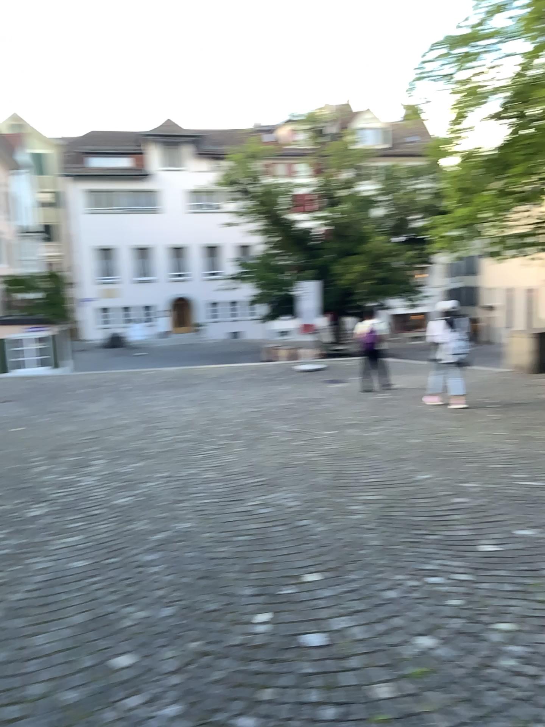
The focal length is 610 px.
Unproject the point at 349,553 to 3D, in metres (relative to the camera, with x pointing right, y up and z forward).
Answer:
(0.43, -1.11, 3.39)

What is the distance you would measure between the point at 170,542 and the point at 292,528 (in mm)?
768

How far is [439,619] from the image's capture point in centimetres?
260

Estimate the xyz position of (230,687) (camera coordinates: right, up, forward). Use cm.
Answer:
(-15, -120, 220)

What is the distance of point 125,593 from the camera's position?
3.02 meters

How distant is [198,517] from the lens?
165 inches

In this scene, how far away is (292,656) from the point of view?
238cm

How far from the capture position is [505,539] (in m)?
3.49

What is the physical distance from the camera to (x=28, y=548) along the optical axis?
3.75 metres

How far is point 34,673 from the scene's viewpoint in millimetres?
2361

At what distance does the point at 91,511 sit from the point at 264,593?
2.00 meters

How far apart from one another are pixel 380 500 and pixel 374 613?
1739 millimetres

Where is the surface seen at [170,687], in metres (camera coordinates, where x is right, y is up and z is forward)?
(-0.37, -1.21, 2.22)

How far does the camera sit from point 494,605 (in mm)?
2707

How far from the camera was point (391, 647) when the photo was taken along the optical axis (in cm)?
240
